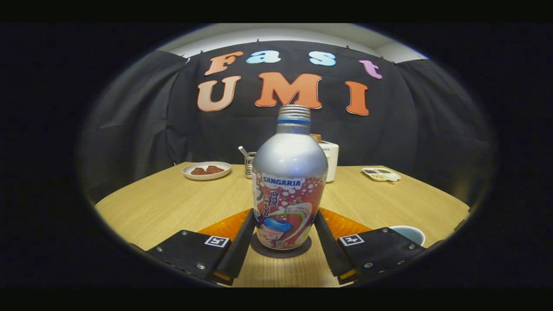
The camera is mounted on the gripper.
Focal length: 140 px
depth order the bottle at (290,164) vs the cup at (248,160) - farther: the cup
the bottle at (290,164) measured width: 2 inches
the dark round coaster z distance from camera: 6 inches
